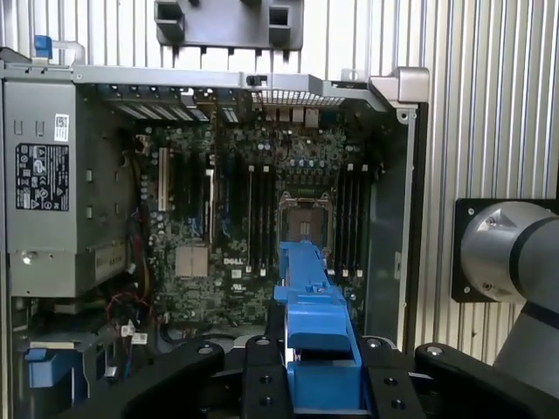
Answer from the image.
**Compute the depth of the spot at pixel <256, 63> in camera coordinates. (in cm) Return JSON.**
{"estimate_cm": 50.0}

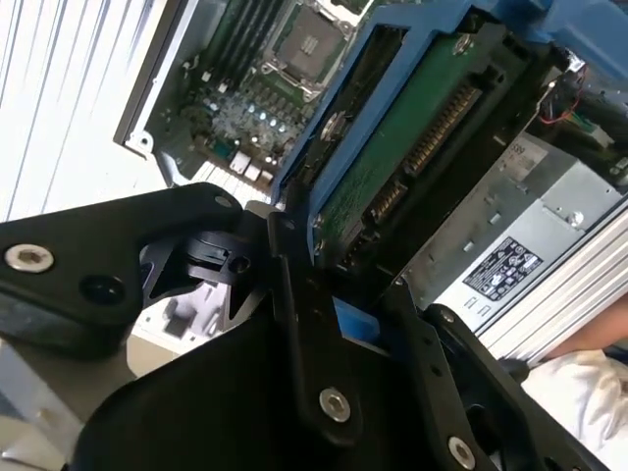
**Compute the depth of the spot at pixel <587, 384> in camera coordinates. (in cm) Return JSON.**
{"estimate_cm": 77.5}

